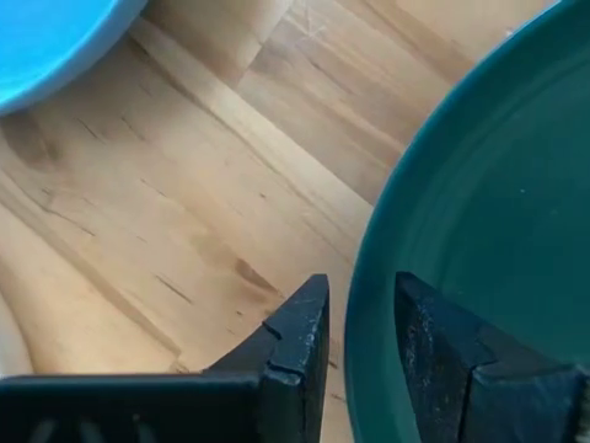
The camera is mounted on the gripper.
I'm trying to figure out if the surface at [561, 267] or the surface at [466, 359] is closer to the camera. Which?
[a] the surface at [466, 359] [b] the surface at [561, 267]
[a] the surface at [466, 359]
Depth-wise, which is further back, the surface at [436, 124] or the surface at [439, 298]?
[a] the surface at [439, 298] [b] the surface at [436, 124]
[b] the surface at [436, 124]
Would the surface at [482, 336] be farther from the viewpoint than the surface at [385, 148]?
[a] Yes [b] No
[b] No
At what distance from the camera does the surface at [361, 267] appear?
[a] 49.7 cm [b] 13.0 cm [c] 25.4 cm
[b] 13.0 cm
